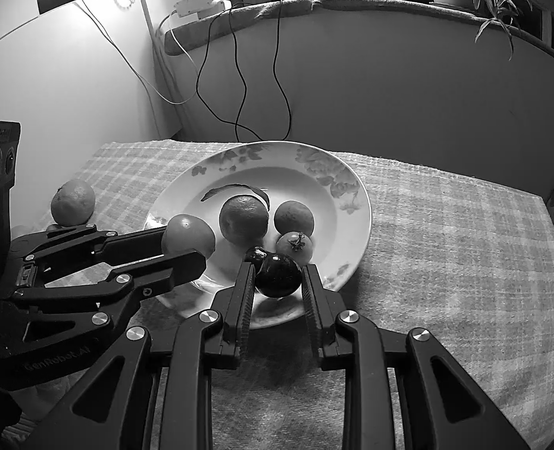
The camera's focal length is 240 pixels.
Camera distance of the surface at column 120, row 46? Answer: 377 mm
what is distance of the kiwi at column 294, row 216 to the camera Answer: 164 mm
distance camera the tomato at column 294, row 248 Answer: 143 mm
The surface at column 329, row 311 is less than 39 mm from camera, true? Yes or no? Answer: no
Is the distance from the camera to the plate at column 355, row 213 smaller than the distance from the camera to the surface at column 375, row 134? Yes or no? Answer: yes
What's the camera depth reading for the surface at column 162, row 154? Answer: 321 mm
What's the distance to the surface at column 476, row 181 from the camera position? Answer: 191 mm
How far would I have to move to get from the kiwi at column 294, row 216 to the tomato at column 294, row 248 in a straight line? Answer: 28 mm
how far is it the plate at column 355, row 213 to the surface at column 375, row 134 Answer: 414 mm
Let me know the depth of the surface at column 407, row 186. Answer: 205 mm
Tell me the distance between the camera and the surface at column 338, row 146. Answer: 544 mm
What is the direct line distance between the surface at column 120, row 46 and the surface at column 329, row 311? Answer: 692 mm
